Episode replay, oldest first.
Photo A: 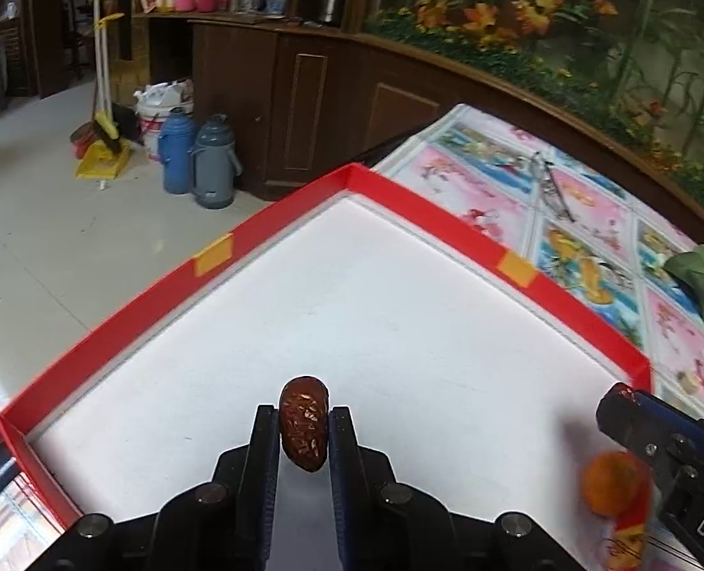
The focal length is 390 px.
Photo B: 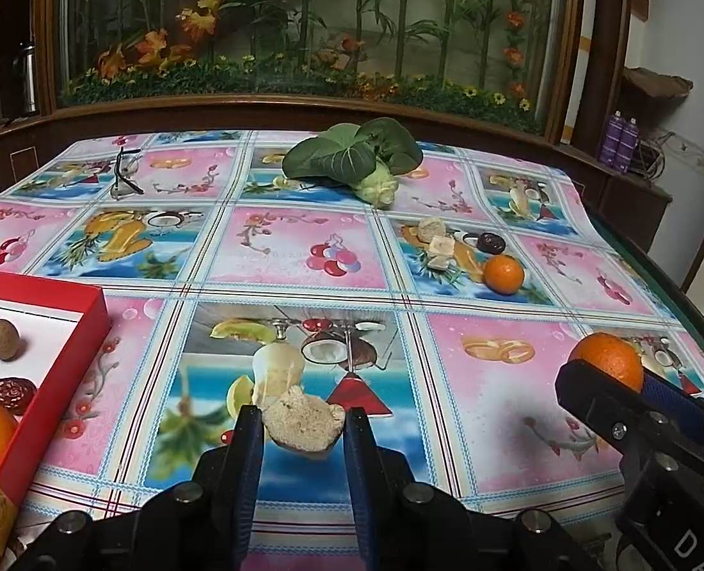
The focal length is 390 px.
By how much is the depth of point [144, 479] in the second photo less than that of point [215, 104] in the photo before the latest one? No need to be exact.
1225 mm.
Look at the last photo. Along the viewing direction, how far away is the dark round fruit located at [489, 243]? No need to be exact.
About 331 mm.
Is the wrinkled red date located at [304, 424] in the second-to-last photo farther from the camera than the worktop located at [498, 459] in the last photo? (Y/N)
N.
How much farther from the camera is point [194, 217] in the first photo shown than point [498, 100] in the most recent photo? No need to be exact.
227 mm.
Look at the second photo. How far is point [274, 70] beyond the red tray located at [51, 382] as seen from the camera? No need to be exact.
About 953 mm.
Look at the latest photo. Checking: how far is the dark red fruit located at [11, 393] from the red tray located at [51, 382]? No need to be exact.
About 25 mm.
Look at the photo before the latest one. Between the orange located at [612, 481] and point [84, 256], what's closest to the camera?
The orange located at [612, 481].
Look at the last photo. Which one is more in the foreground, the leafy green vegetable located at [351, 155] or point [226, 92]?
The leafy green vegetable located at [351, 155].
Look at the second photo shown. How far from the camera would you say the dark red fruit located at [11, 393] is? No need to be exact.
About 122 mm.
